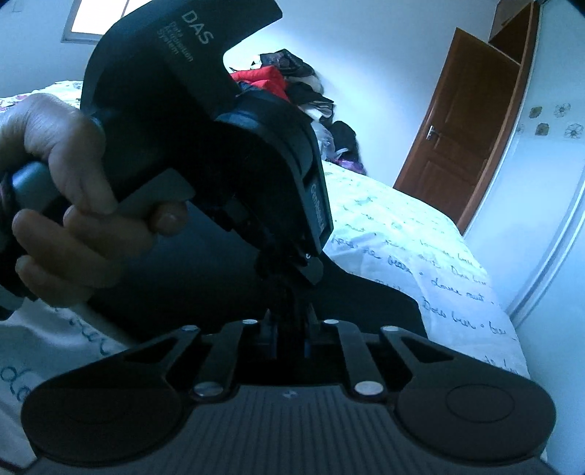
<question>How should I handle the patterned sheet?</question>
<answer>Grip it gently by an edge and lift slowly so it doesn't snag or drag other things along.</answer>
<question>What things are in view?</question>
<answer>Hand, black device, gripper fingers, dark cloth, patterned sheet, pile of clothes, door, wall switches</answer>
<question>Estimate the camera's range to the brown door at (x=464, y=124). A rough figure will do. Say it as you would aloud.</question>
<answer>Six feet</answer>
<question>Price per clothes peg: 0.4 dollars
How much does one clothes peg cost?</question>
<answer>One clothes peg costs 0.4 dollars.</answer>
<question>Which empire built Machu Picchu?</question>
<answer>Machu Picchu was built by the Inca Empire.</answer>
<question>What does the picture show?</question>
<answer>A hand holds a black device above a bed with a patterned white sheet, in a room with pale blue walls.</answer>
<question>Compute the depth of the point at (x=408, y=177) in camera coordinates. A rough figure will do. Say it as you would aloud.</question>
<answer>Eight feet</answer>
